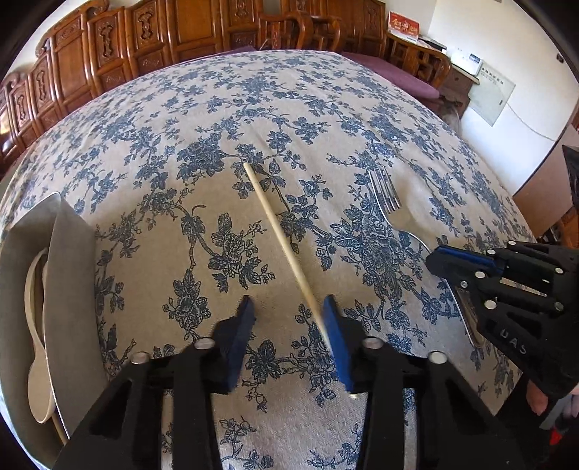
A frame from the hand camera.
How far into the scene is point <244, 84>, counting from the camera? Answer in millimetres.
282 mm
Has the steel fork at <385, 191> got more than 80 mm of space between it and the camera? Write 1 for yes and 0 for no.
1
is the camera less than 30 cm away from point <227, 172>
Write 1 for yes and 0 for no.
1
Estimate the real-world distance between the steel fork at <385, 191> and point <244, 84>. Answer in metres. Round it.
0.28 m
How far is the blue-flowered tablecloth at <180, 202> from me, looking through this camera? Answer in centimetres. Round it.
16 cm
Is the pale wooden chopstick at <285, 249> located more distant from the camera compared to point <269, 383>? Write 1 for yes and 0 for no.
1
